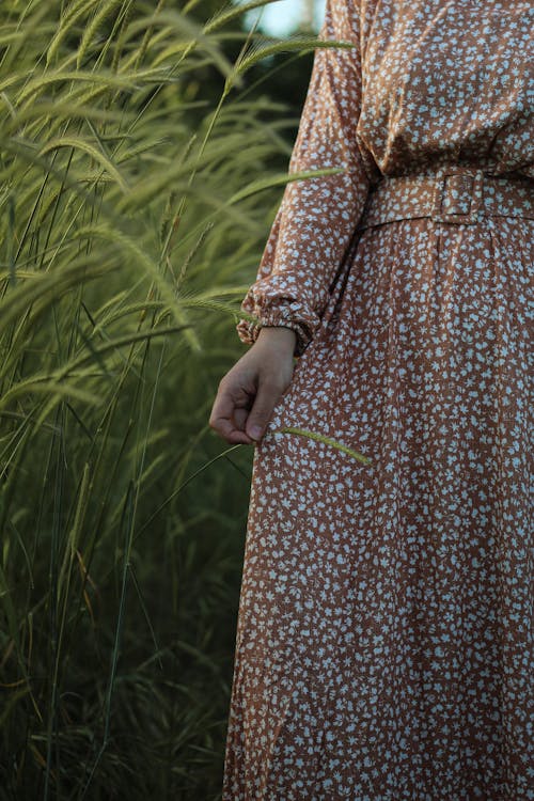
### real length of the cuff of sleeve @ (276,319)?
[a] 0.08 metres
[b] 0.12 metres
[a] 0.08 metres

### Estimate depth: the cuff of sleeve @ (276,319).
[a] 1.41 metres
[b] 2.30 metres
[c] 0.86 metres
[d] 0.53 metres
[a] 1.41 metres

